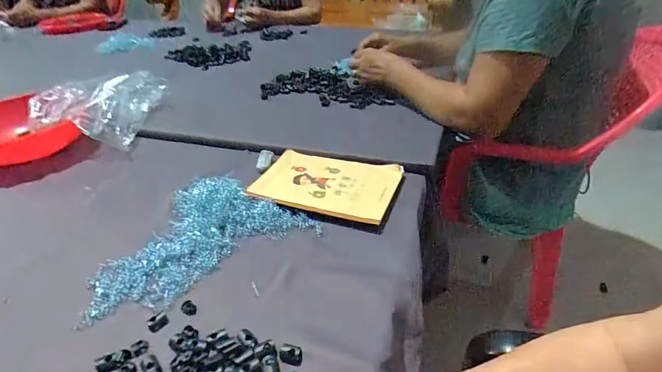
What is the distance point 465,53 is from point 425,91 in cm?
10.1

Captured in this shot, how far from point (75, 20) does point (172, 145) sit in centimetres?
183.3

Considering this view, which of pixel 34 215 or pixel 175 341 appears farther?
pixel 34 215

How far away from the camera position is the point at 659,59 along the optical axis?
0.772 meters

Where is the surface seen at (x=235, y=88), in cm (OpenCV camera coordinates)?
(-31.5, -32.1, 128.4)

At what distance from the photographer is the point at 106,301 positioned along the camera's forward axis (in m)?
0.444

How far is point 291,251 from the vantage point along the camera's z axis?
0.497 m

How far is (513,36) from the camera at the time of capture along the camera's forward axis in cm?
60.9

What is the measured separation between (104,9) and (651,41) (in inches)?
94.58

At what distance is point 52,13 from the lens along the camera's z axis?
2048mm

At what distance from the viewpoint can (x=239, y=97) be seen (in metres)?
1.326

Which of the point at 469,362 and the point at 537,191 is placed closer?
the point at 469,362

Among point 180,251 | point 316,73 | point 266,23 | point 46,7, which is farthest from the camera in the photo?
point 46,7

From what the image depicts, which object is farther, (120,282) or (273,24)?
(273,24)

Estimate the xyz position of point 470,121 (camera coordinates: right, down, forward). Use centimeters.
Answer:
(26.6, -12.3, 74.3)

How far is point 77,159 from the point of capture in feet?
2.445

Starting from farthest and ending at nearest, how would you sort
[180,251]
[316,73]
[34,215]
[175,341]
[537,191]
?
[316,73], [537,191], [34,215], [180,251], [175,341]

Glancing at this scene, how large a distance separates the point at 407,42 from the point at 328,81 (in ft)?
0.771

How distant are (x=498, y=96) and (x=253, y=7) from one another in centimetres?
142.8

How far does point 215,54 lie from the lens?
1176 millimetres

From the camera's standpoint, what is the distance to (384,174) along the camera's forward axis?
2.018ft

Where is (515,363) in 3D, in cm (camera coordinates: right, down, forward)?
(14.7, 14.1, 31.0)
